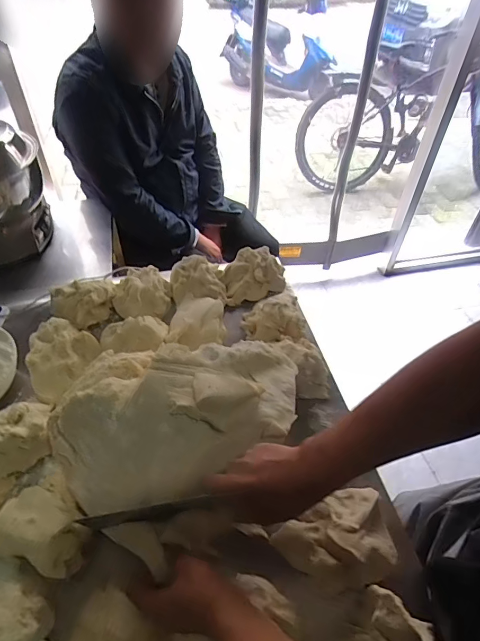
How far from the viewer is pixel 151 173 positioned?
1.132m

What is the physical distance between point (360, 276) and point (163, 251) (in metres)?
1.346

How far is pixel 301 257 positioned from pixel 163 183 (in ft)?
3.324

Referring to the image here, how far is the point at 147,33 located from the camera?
41.60 inches

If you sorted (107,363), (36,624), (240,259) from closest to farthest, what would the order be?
(36,624) < (107,363) < (240,259)

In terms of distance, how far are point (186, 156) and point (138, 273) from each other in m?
0.566

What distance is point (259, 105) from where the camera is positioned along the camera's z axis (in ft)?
4.791

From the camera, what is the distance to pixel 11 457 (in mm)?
586

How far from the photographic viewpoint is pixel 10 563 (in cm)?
53.1

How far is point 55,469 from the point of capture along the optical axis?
0.605 metres

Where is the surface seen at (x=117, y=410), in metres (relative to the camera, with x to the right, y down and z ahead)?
(-0.152, 0.112, 0.501)

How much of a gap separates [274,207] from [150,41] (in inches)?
70.87

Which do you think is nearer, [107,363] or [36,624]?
[36,624]

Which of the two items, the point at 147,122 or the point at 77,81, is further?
the point at 147,122

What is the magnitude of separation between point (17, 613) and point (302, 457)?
0.359 metres

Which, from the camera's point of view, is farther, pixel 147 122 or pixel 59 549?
pixel 147 122

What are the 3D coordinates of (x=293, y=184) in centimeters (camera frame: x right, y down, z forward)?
(37.0, -93.4, 276.8)

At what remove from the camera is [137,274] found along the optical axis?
836 millimetres

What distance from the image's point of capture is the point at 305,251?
201.1 centimetres

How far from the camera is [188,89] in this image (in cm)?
114.6

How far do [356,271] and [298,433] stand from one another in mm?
1666

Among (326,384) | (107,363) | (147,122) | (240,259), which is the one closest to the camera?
(107,363)

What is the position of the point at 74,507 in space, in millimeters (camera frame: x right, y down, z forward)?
(-216, 244, 526)
